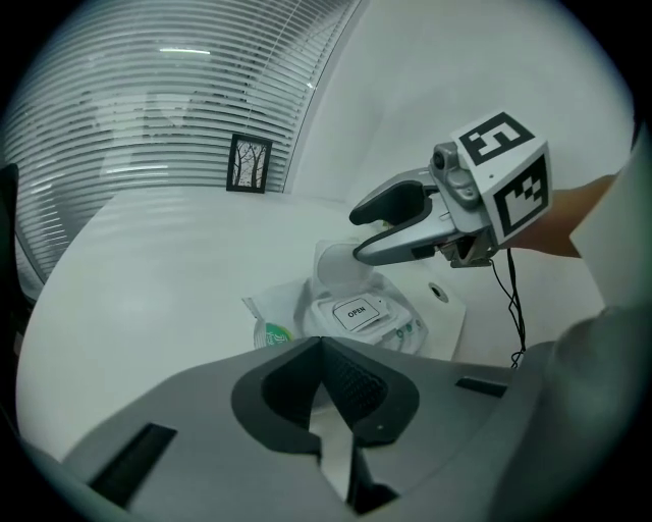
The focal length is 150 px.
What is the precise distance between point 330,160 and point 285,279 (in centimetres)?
51.9

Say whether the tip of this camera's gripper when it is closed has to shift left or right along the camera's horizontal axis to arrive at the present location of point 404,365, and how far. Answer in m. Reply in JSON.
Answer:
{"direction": "right", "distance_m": 0.031}

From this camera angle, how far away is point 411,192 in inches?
6.26

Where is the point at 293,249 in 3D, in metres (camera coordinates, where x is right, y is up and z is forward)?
(-0.055, 0.021, 0.261)

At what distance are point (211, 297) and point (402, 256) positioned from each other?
201 mm

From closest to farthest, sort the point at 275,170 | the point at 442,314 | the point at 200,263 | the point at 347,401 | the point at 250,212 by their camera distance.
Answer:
1. the point at 347,401
2. the point at 200,263
3. the point at 442,314
4. the point at 250,212
5. the point at 275,170

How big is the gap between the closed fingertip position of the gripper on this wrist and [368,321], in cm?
4.0

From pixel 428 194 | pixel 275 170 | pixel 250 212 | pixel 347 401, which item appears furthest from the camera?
pixel 275 170

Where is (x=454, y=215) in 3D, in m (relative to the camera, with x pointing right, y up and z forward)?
(0.108, 0.038, 0.104)

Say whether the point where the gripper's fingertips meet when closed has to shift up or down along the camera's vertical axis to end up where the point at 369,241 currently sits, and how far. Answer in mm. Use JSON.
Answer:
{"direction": "up", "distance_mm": 74}

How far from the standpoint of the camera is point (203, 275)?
15.9cm

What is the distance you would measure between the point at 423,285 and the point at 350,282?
24.9cm

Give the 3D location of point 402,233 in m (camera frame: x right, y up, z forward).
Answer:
(0.069, 0.025, 0.128)

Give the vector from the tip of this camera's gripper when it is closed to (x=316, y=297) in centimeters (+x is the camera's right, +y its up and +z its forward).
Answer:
(-1.7, 2.0, 3.1)

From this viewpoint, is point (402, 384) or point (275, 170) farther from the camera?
point (275, 170)

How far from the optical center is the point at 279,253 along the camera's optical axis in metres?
0.240

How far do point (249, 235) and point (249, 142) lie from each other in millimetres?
312

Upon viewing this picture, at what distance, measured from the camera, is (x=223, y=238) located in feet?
0.733

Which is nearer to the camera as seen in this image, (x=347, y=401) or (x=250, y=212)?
(x=347, y=401)

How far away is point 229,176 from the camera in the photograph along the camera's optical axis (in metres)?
0.363

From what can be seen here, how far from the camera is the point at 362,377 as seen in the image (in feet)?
0.217

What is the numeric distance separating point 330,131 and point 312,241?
1.431 feet

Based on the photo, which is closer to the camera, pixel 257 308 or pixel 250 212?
pixel 257 308

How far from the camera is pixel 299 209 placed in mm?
420

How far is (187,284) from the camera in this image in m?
0.141

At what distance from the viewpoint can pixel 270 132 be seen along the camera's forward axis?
0.374 metres

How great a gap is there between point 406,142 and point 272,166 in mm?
474
